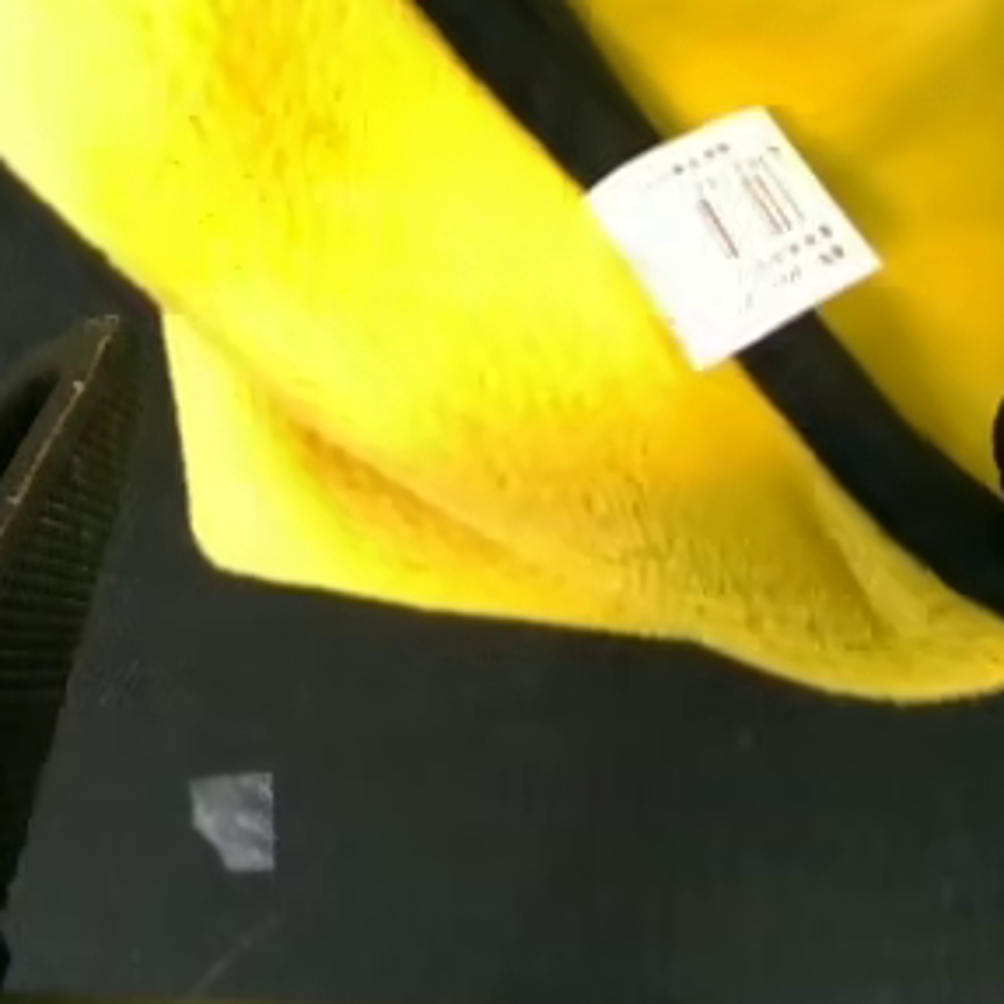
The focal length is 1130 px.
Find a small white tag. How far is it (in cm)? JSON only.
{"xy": [732, 232], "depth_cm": 14.3}
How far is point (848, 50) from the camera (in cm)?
14.9
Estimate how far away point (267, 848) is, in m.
0.234
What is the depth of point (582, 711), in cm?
21.3
